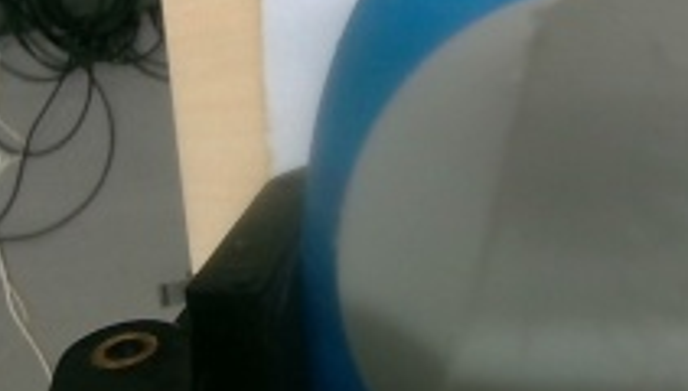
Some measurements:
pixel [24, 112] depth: 1404 mm
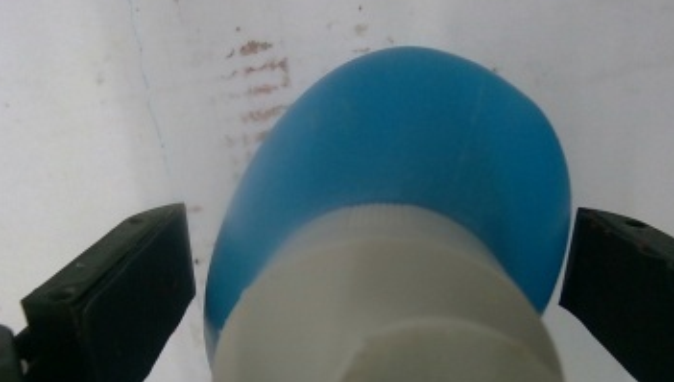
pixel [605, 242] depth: 85 mm
